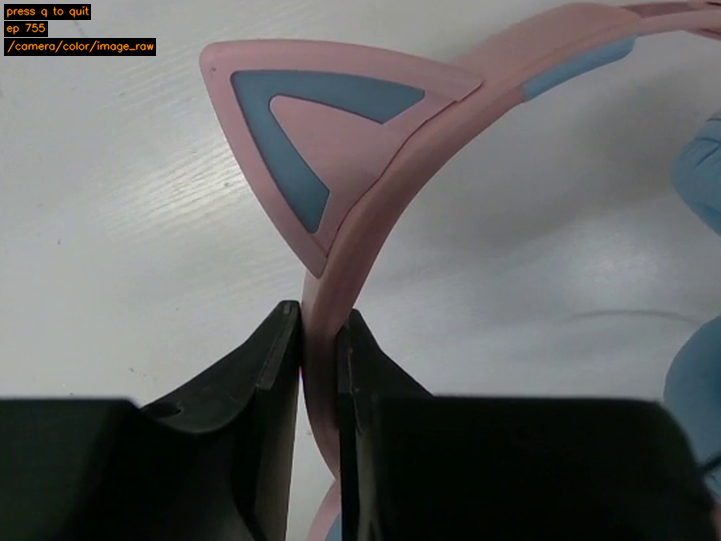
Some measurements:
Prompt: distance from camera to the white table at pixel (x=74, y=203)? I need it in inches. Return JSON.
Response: {"estimate_in": 12.6}

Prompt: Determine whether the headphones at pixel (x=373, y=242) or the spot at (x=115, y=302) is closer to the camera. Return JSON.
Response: {"estimate": "headphones at pixel (x=373, y=242)"}

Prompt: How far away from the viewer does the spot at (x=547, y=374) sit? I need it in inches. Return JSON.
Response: {"estimate_in": 13.5}

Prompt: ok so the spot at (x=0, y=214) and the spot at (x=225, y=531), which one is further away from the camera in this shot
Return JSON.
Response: {"estimate": "spot at (x=0, y=214)"}

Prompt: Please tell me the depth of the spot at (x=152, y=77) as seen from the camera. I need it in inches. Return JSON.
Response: {"estimate_in": 11.7}

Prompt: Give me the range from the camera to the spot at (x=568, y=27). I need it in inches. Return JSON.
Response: {"estimate_in": 4.1}

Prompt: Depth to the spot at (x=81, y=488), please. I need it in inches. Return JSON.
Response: {"estimate_in": 1.3}

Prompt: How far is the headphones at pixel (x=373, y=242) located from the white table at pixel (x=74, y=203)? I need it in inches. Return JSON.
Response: {"estimate_in": 11.0}

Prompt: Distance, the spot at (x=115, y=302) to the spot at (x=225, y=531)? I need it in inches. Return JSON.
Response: {"estimate_in": 12.2}

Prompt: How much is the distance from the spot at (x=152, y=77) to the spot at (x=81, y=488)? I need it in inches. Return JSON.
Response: {"estimate_in": 12.3}

